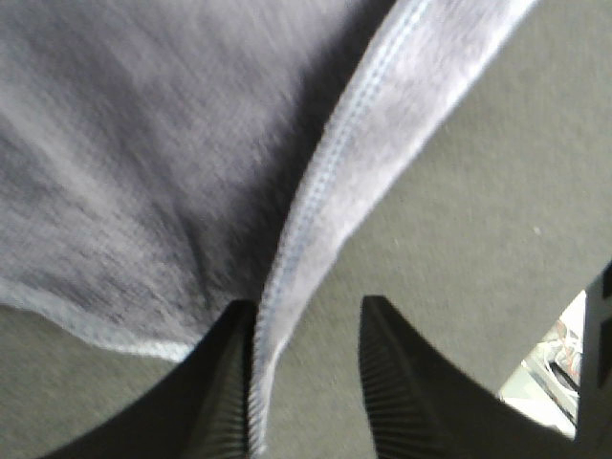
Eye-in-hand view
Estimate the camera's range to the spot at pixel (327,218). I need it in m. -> 0.117 m
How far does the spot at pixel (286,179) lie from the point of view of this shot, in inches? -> 4.4 in
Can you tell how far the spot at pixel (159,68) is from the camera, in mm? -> 89 mm
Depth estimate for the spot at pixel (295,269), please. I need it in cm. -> 12.1 cm
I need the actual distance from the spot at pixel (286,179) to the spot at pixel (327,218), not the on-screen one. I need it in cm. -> 1.5 cm
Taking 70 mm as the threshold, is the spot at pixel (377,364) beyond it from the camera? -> Yep
